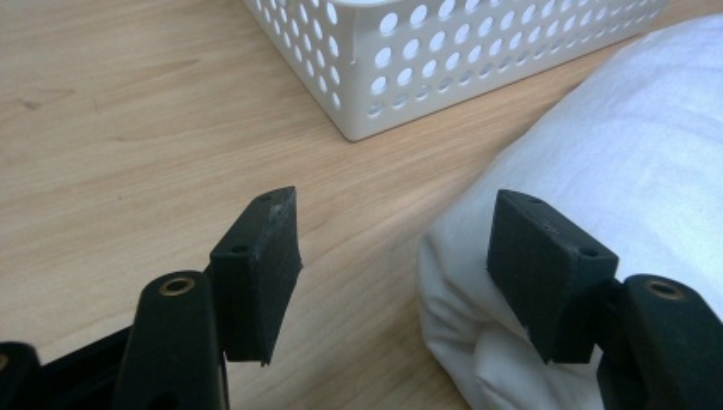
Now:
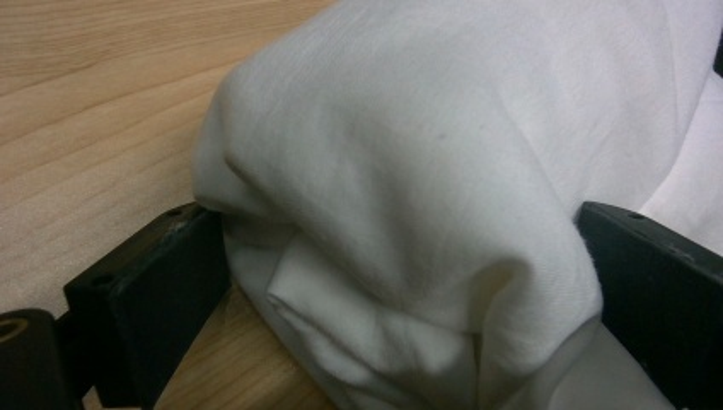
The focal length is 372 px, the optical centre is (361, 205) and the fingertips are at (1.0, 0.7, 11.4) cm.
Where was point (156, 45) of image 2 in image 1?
[357, 202]
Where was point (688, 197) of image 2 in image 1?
out of view
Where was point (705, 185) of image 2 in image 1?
out of view
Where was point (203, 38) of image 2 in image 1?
[384, 193]
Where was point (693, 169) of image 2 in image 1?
out of view
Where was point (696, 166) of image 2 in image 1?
out of view
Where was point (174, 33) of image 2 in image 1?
[366, 192]
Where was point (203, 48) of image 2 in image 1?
[386, 201]
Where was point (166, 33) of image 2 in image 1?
[361, 193]
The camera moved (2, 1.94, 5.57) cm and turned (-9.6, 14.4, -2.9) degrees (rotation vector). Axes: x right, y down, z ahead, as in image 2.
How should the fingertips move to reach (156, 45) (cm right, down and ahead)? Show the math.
Match in image 1: (357, 202)
Lens distortion: small
With the camera's turn undone = (357, 202) rotated by (9.6, -14.4, 2.9) degrees = (262, 135)
Disparity in x = 262 − 156 = 106 px
Pixels from centre = 262 − 361 = -99 px
Depth = (focal length × move right − pixels from centre × move ahead) ÷ disparity = (372 × 2 − (-99) × 5.57) ÷ 106 = (744 − (-551.43)) ÷ 106 = 1295.43 ÷ 106 = 12.2 cm
Right of the camera ≈ -6.8 cm
Down from the camera ≈ -5.4 cm
Offset = (right, down, depth) − fingertips = (-6.8, -5.4, 12.2) − (1.0, 0.7, 11.4) = (-7.8, -6.1, 0.8) cm
Would the fingertips close on that exact spot? no
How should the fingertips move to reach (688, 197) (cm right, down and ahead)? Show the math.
Match in image 1: out of view, so can't triangulate
Depth ≈ 11.7 cm
Right of the camera = (x − centre x) × depth ÷ focal length = (688 − 361) × 11.7 ÷ 372 = 10.3 cm
Down from the camera = (y − centre y) × depth ÷ focal length = (197 − 205) × 11.7 ÷ 372 = -0.3 cm
Offset = (right, down, depth) − fingertips = (10.3, -0.3, 11.7) − (1.0, 0.7, 11.4) = (9.3, -1.0, 0.3) cm
Would the fingertips close on that exact spot? no
